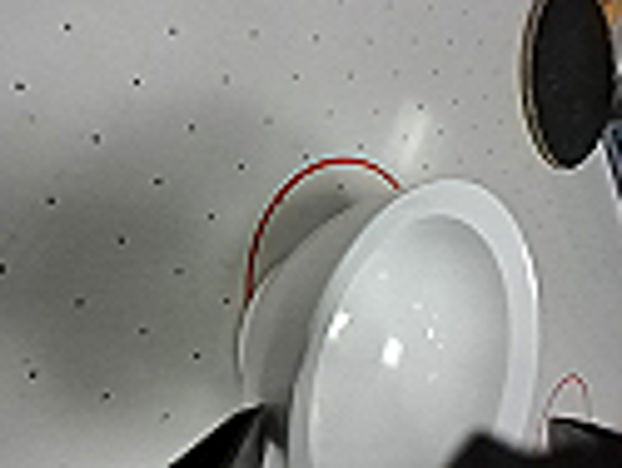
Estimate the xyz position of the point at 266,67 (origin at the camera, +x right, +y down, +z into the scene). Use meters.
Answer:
(-0.019, -0.073, 0.199)

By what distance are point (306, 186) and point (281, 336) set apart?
0.313ft

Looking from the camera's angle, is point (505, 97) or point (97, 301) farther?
point (505, 97)

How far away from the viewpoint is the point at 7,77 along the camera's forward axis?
145 millimetres

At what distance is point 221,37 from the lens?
18.6 cm

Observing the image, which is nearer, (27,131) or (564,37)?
(27,131)

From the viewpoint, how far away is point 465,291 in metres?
0.21

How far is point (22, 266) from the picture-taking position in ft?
0.49

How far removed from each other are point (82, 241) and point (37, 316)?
28mm

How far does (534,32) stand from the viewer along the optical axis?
0.32 m

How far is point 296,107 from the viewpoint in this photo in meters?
0.21

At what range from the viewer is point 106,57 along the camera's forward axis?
161 mm

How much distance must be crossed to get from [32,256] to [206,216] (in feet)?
0.20

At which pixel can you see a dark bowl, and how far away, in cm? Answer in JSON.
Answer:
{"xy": [569, 82], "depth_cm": 35.9}

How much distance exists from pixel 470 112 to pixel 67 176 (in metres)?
0.24

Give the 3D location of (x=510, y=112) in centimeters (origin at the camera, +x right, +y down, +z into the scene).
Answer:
(14.6, -8.9, 32.3)

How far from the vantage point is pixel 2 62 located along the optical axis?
14.3 cm

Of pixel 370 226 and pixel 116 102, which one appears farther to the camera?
pixel 116 102
